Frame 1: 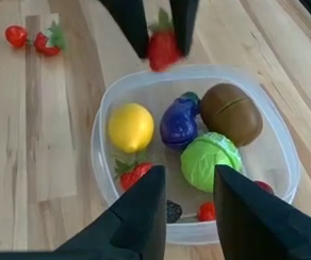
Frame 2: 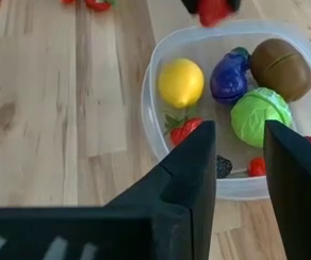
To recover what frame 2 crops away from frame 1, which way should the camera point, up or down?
Up
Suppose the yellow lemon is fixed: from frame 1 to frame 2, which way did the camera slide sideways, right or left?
Left
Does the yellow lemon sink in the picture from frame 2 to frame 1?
Yes
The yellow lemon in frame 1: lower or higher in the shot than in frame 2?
Lower
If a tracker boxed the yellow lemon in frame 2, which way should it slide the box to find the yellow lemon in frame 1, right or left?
Left
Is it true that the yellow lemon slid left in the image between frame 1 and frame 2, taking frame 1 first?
No
